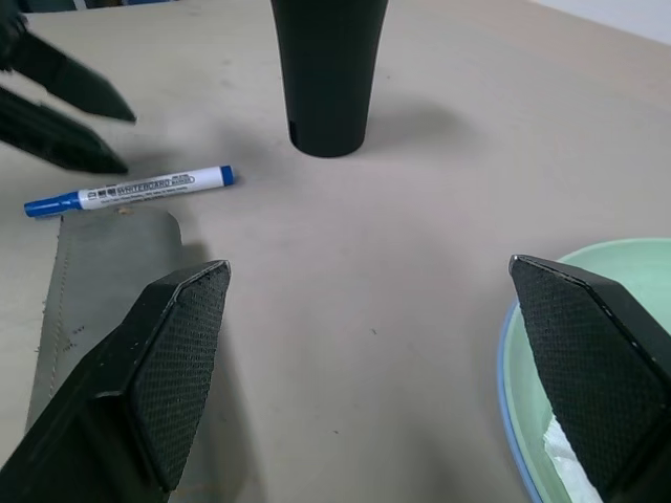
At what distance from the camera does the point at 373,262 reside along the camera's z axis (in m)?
0.229

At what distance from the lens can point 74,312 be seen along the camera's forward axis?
0.172 m

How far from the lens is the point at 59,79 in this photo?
249 mm

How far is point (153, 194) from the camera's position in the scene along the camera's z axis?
260mm

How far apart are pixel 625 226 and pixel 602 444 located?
0.750ft

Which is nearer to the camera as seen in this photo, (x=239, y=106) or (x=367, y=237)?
(x=367, y=237)

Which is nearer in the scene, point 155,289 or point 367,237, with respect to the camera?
point 155,289

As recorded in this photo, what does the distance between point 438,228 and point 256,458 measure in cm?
16.1

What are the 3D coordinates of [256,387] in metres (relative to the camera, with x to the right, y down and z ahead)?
(-0.031, 0.058, 0.177)

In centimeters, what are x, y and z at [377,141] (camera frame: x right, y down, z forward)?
(3.8, -8.5, 31.6)

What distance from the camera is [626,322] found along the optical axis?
2.59 inches

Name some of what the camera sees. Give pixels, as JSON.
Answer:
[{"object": "crumpled white tissue", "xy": [563, 461]}]

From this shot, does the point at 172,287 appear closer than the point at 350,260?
Yes

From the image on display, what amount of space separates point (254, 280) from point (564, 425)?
167 millimetres

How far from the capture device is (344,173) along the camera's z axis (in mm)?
288

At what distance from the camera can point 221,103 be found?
1.170ft

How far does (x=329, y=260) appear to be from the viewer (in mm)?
230

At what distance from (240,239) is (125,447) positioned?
0.610 feet
